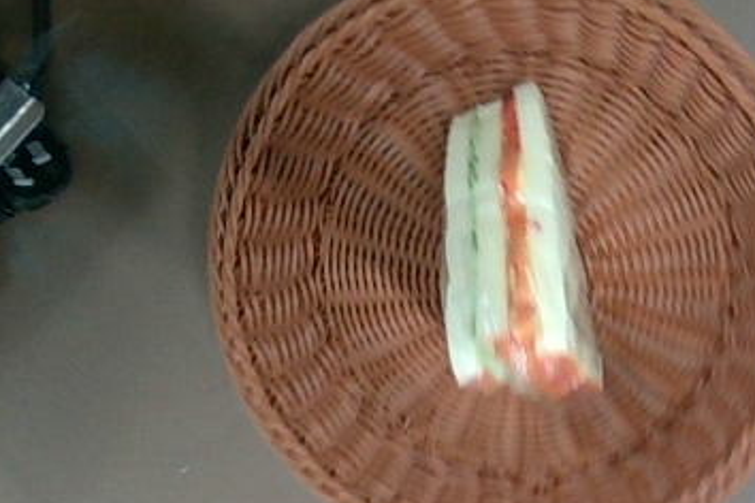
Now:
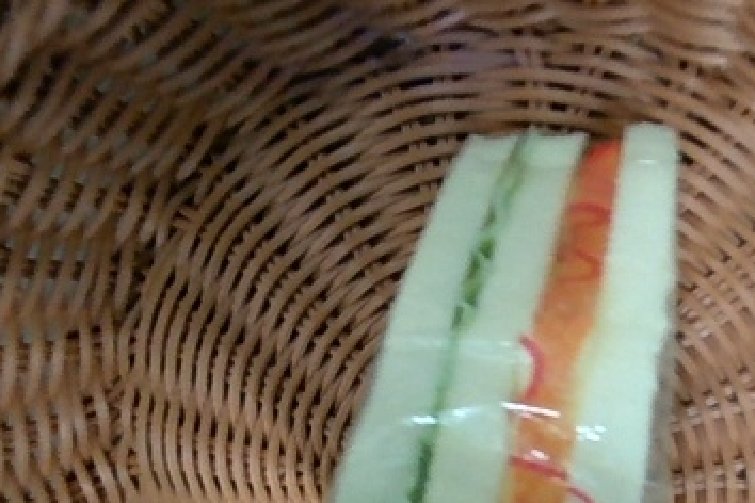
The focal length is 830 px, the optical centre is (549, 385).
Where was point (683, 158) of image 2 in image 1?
[540, 92]
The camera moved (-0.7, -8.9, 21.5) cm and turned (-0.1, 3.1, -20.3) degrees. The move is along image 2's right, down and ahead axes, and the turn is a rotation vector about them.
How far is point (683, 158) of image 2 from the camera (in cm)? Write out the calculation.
Match in image 1: (540, 92)
Lens distortion: small
With the camera's turn undone = (540, 92) rotated by (0.1, -3.1, 20.3) degrees = (598, 98)
Parallax in x = 598 - 683 = -85 px
Pixels from centre = 598 - 549 = 49 px
Depth = (focal length * move right - pixels from centre * move ahead) / parallax = (830 * (-0.7) - 49 * 21.5) / (-85) = (-581 - 1053.5) / (-85) = -1634.5 / (-85) = 19.2 cm
